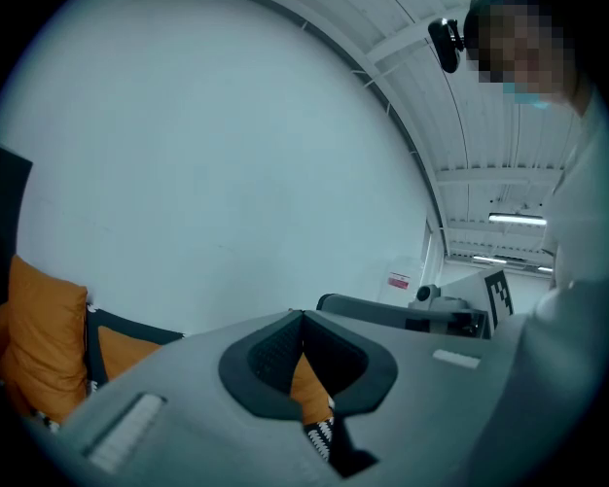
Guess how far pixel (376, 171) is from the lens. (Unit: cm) 104.2 cm
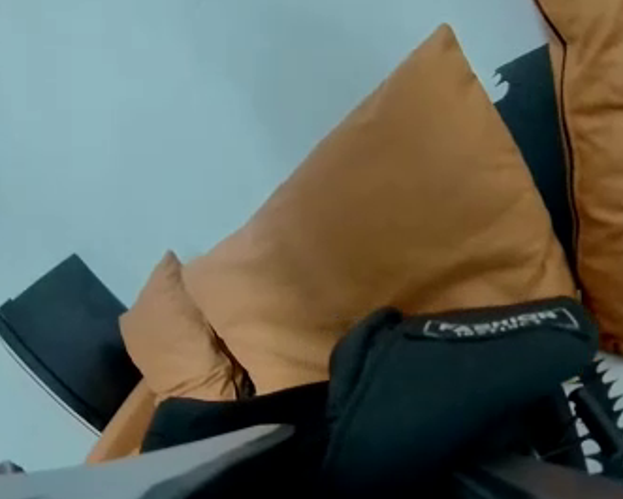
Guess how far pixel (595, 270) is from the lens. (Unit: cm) 20.2 cm
